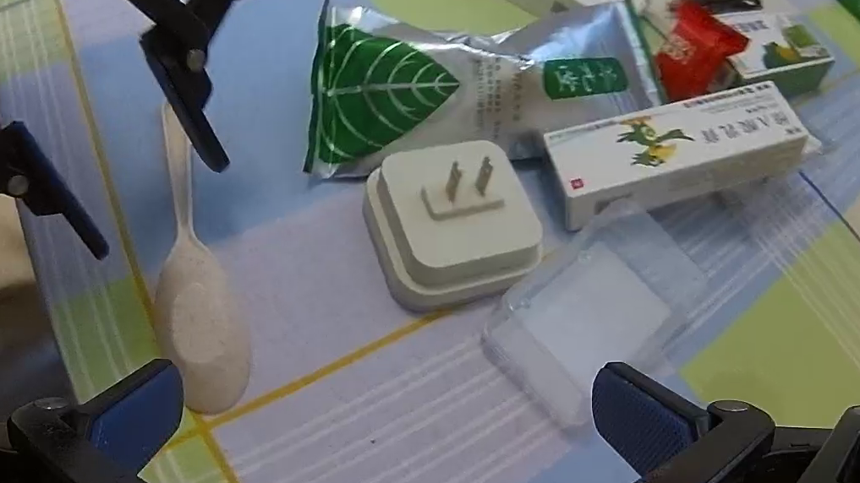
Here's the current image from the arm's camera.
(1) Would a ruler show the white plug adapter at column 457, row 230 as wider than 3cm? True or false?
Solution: True
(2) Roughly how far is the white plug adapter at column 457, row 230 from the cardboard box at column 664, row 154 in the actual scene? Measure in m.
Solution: Roughly 0.101m
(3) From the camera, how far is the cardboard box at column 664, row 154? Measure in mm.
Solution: Roughly 257mm
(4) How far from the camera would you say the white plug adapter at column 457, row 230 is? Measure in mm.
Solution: Roughly 238mm
